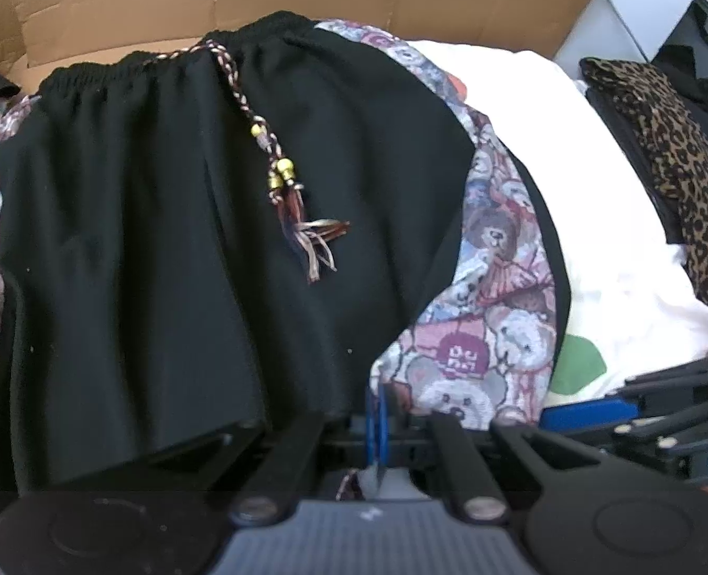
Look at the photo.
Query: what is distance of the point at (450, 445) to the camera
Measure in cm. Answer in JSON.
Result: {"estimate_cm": 8.2}
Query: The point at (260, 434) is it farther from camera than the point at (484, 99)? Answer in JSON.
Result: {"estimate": false}
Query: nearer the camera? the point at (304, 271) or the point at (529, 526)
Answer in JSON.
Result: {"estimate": "point at (529, 526)"}
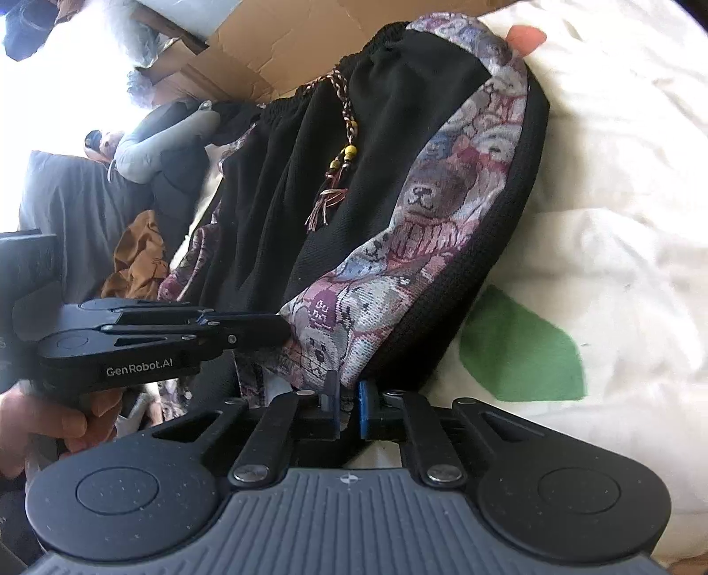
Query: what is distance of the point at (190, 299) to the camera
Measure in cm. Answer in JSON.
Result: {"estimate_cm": 37.0}
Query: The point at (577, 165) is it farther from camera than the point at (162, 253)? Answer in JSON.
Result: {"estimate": false}
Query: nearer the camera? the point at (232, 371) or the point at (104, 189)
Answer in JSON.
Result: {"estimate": "point at (232, 371)"}
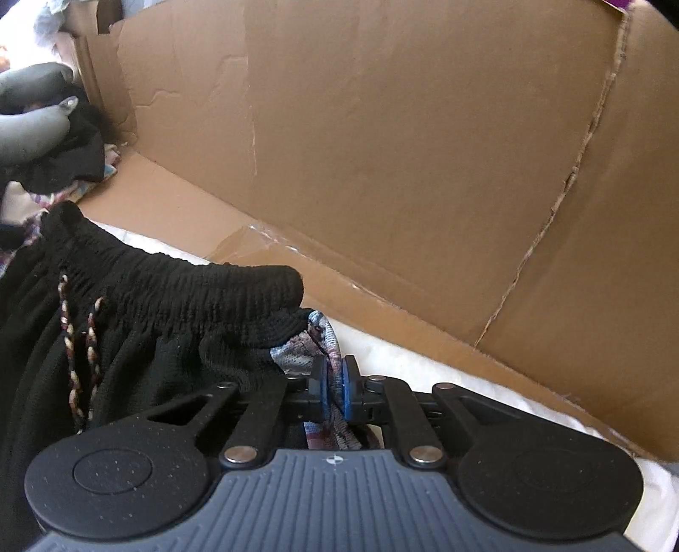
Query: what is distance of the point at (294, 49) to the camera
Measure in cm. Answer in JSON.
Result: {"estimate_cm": 13.5}
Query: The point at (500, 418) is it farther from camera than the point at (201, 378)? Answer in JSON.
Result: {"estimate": false}
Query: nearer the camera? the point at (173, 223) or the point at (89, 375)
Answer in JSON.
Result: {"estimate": "point at (89, 375)"}
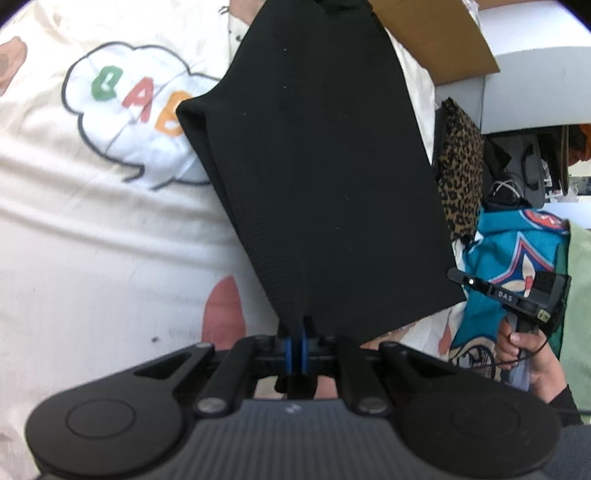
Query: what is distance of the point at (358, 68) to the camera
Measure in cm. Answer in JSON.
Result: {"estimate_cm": 28.9}
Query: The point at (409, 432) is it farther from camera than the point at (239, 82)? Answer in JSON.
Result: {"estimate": false}
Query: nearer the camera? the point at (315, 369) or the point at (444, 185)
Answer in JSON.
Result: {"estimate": "point at (315, 369)"}
